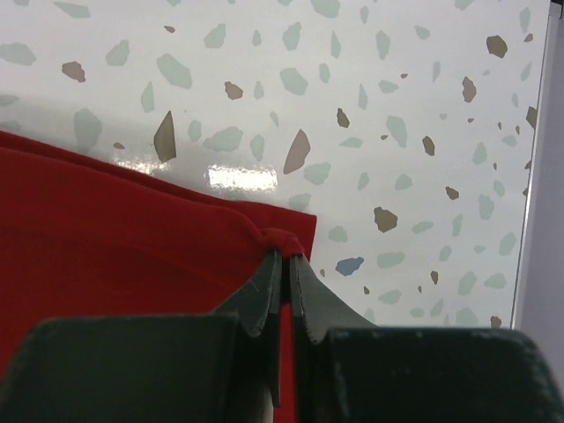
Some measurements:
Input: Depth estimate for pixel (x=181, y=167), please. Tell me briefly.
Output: The distance from the camera to pixel (x=181, y=167) is 188 millimeters.
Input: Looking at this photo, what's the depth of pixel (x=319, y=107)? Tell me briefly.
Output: From the lens, pixel (x=319, y=107) is about 208 millimeters away.
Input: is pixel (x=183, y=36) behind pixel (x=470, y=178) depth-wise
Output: nope
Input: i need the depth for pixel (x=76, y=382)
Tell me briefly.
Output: The camera is separated from pixel (x=76, y=382) by 30 millimeters.
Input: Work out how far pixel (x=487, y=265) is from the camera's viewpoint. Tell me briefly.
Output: Pixel (x=487, y=265) has a depth from the camera of 258 millimeters.
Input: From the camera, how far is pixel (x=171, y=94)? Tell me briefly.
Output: Along the camera's viewing axis, pixel (x=171, y=94) is 183 millimeters out.
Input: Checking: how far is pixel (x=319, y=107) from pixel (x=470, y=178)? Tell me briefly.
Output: Between pixel (x=319, y=107) and pixel (x=470, y=178), the distance is 123 millimeters.
